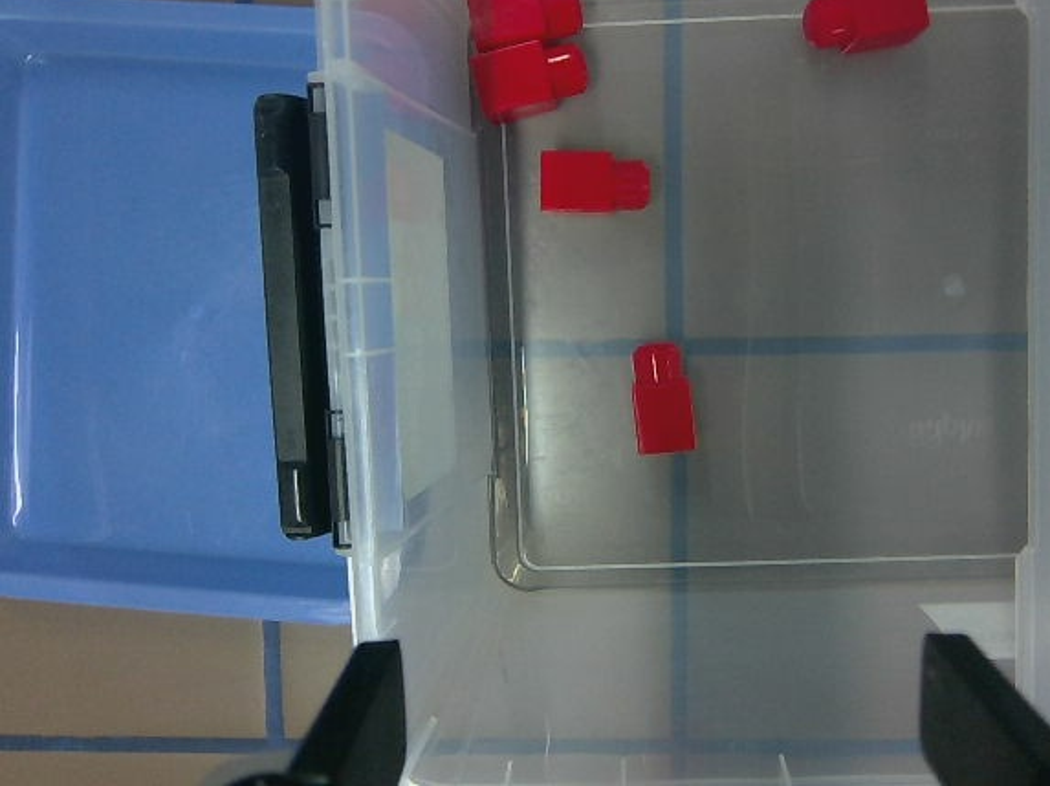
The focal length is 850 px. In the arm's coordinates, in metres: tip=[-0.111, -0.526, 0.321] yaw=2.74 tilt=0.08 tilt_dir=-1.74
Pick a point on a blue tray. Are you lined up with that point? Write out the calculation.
Blue tray: at (136, 420)
Where the gripper would land: (628, 431)
Offset right in the picture ≈ -0.283 m
Offset up in the picture ≈ 0.010 m
Picture right, in the arm's axes = (cos(yaw), sin(yaw)) = (cos(2.74), sin(2.74)) = (-0.920, 0.391)
Picture up, in the arm's axes = (-sin(yaw), cos(yaw)) = (-0.391, -0.920)
Move = offset right · picture right + offset up · picture up = -0.283 · (-0.920, 0.391) + 0.010 · (-0.391, -0.920) = (0.256, -0.120) m
Target = tip + move = (-0.111, -0.526) + (0.256, -0.120) = (0.145, -0.646) m
Length of the move = √(0.256² + (-0.120)²) = 0.283 m
Lined up (within 0.02 m)? 0.283 ≥ 0.02, so no
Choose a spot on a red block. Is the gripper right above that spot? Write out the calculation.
Red block: at (876, 11)
Where the gripper would land: (628, 431)
Offset right in the picture ≈ 0.127 m
Offset up in the picture ≈ 0.215 m
Picture right, in the arm's axes = (cos(yaw), sin(yaw)) = (cos(2.74), sin(2.74)) = (-0.920, 0.391)
Picture up, in the arm's axes = (-sin(yaw), cos(yaw)) = (-0.391, -0.920)
Move = offset right · picture right + offset up · picture up = 0.127 · (-0.920, 0.391) + 0.215 · (-0.391, -0.920) = (-0.201, -0.148) m
Target = tip + move = (-0.111, -0.526) + (-0.201, -0.148) = (-0.312, -0.674) m
Length of the move = √((-0.201)² + (-0.148)²) = 0.250 m
Lined up (within 0.02 m)? 0.250 ≥ 0.02, so no
